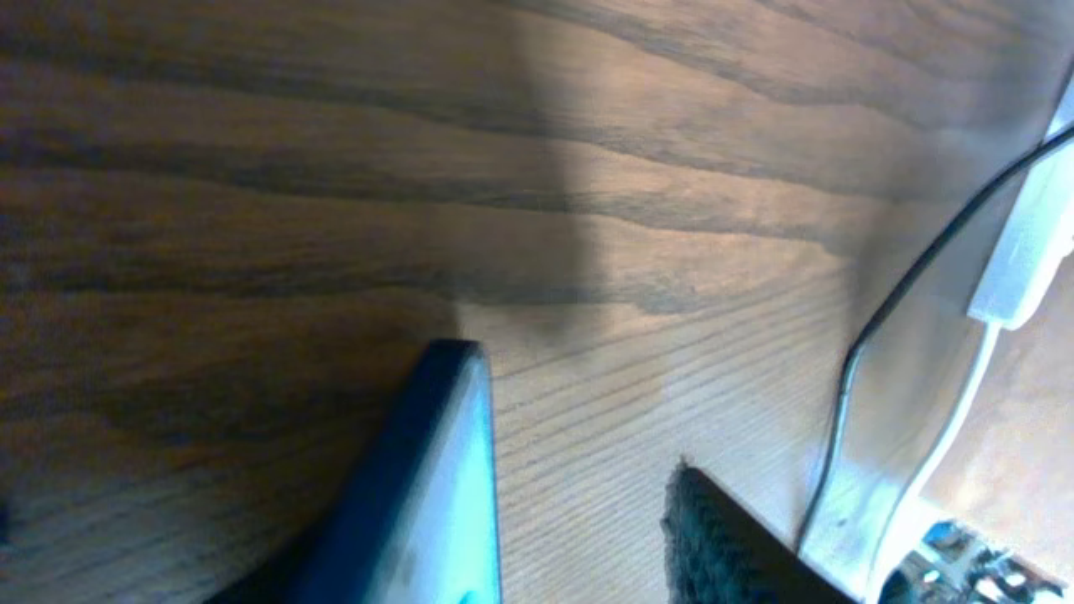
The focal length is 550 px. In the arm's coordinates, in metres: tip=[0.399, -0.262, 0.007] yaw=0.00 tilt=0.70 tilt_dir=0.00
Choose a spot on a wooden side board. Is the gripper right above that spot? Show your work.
Wooden side board: pixel (625, 187)
Going straight down, the gripper lands at: (486, 451)
Error right in the picture ≈ 0.033 m
Error up in the picture ≈ 0.046 m
Picture right, in the arm's axes = (cos(yaw), sin(yaw)) = (cos(0.00), sin(0.00)) = (1.000, 0.000)
Picture up, in the arm's axes = (-sin(yaw), cos(yaw)) = (0.000, 1.000)
Move = error right × picture right + error up × picture up = 0.033 × (1.000, 0.000) + 0.046 × (0.000, 1.000) = (0.033, 0.046) m
Target = tip + move = (0.399, -0.262) + (0.033, 0.046) = (0.432, -0.216) m
Length of the move = √(0.033² + 0.046²) = 0.057 m
Lined up (within 0.02 m)? 0.057 ≥ 0.02, so no
